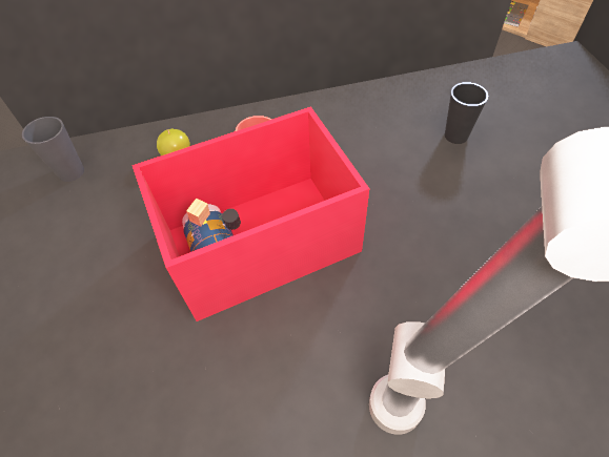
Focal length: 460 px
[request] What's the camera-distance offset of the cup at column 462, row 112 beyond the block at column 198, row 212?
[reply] 143 millimeters.
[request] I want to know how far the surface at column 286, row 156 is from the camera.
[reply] 815 millimeters.
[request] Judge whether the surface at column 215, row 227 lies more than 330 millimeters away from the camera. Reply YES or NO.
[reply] YES.
